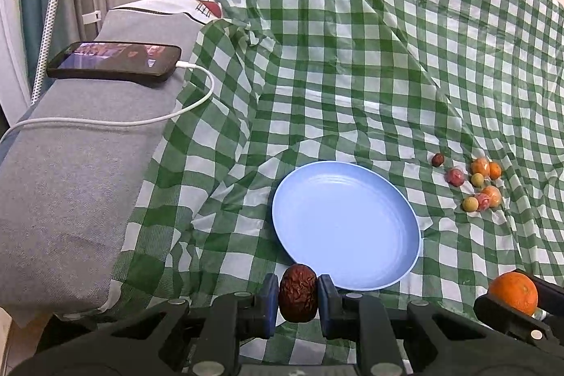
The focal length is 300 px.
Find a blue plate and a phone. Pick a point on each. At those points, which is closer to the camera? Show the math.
Blue plate: at (341, 221), depth ≈ 39.2 cm
Phone: at (141, 63), depth ≈ 26.9 cm
Comparison: 26.9 < 39.2
Closer: phone
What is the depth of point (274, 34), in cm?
57.4
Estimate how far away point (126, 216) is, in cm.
21.5
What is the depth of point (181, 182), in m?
0.27
